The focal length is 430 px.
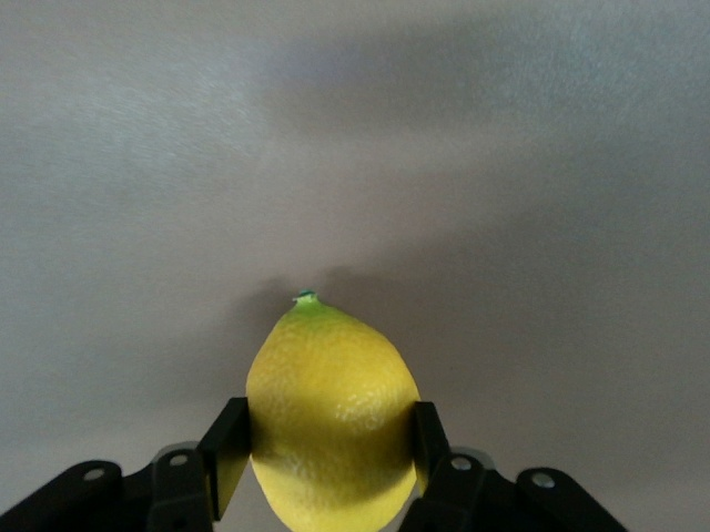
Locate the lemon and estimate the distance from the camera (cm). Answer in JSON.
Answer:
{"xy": [331, 417], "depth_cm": 13.8}

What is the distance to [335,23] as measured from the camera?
146 millimetres

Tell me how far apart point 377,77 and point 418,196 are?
0.046 metres

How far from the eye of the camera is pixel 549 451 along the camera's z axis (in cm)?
21.8

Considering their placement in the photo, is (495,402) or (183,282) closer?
(183,282)

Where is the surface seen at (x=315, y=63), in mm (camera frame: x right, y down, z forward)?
(-15, -73, 150)

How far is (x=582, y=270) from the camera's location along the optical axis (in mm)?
183

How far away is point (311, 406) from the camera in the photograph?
5.45 inches

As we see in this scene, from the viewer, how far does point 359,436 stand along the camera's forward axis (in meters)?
0.138

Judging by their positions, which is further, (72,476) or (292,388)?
(292,388)

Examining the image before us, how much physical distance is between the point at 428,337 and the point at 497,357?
3.4cm

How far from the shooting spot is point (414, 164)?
0.538ft

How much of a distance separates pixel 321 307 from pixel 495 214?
7.9cm

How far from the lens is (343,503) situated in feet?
0.446

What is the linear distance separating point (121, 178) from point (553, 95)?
164mm

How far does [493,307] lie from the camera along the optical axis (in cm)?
18.7

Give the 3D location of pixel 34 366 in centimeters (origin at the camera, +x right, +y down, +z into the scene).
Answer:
(-14.3, 4.2, 18.8)
